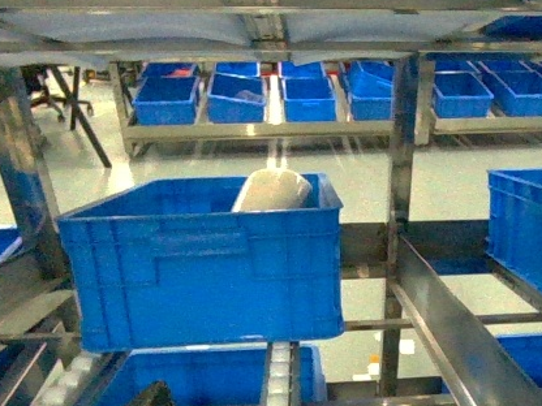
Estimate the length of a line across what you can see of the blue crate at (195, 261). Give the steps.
True size ~ 29.7 cm
Edge pixels: (73, 269), (338, 253)
Size in pixels = sqrt((338 - 73)**2 + (269 - 253)**2) = 265 px
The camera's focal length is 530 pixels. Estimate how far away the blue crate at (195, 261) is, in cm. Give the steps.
Distance = focal length * true size / size in pixels = 530 * 29.7 / 265 = 59.4 cm
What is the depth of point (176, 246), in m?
0.583
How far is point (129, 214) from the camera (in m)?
0.832
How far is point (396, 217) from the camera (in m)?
0.999
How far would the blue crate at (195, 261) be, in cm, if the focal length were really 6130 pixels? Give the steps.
Distance = focal length * true size / size in pixels = 6130 * 29.7 / 265 = 687.0 cm
